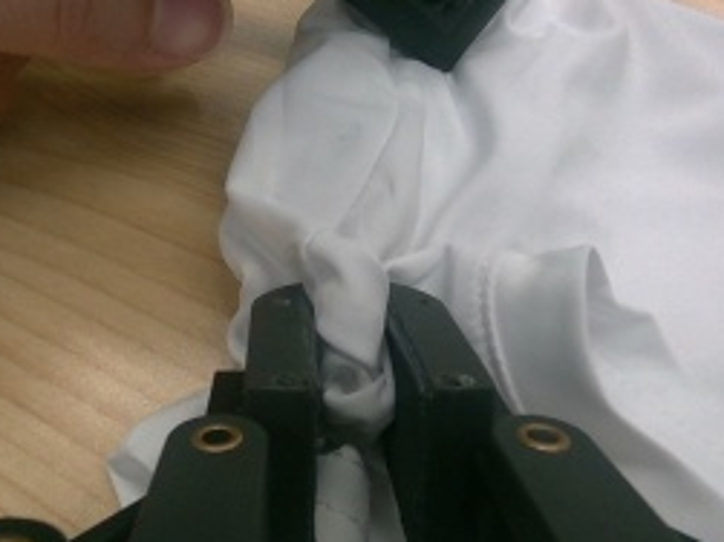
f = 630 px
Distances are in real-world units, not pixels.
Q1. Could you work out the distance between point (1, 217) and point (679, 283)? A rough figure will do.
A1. Approximately 13 cm.

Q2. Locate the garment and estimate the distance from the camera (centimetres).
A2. (690, 269), 12 cm

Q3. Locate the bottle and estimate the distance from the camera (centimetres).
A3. I don't see any bottle in this image.

